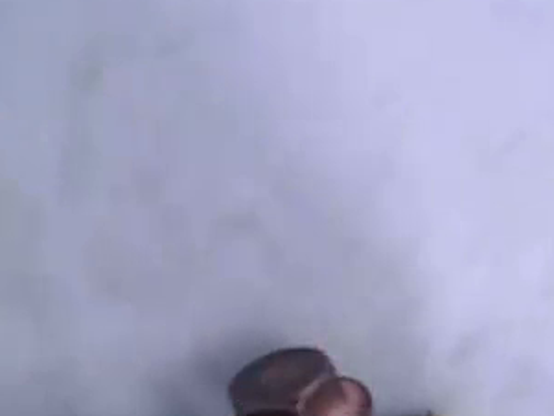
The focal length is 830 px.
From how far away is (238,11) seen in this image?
0.397 feet

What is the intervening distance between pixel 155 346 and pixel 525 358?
6.0 centimetres

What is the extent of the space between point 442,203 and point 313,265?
0.072 feet

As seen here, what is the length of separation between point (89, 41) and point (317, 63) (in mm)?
33

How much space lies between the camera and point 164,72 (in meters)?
0.122

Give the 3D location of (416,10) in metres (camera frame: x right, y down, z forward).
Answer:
(0.020, -0.028, 0.123)

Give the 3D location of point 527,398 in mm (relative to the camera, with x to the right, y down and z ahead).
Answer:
(42, 32, 138)

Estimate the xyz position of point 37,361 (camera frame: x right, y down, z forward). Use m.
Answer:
(-0.038, 0.024, 0.129)

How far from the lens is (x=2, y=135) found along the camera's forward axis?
0.121m

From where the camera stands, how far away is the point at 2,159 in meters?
0.122

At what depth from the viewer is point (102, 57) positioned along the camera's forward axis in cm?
12.0

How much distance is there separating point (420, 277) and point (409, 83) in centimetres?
3.0

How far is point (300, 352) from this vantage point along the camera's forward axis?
0.428ft

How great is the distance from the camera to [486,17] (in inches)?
4.87

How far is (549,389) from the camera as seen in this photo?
13.7cm

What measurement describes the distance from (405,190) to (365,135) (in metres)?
0.011

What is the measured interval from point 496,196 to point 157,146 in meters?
0.052

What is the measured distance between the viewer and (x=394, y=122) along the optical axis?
12.6 cm
